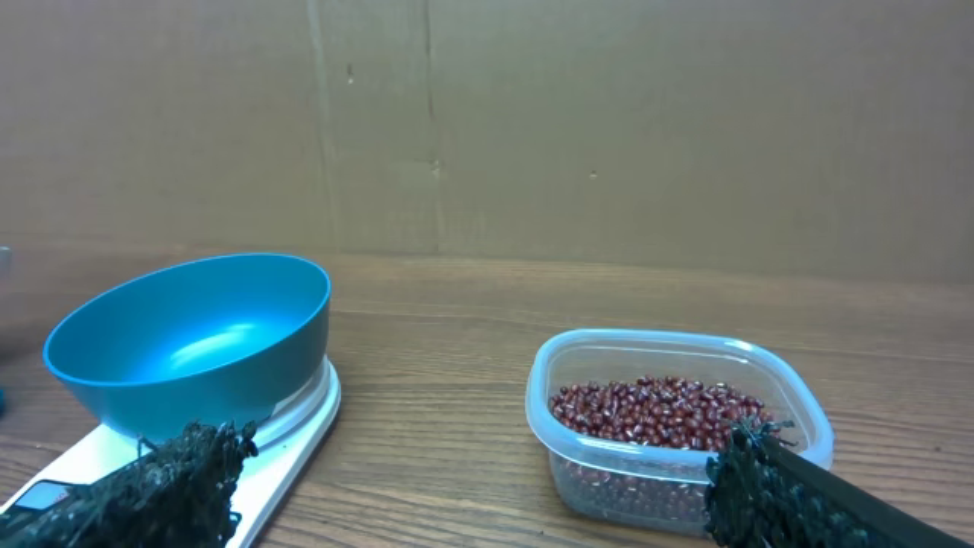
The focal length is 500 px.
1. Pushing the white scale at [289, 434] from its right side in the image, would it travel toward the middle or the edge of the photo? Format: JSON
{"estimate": "the edge"}
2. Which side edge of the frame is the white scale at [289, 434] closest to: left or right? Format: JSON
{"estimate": "left"}
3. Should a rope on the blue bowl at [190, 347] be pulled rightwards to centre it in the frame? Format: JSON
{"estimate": "yes"}
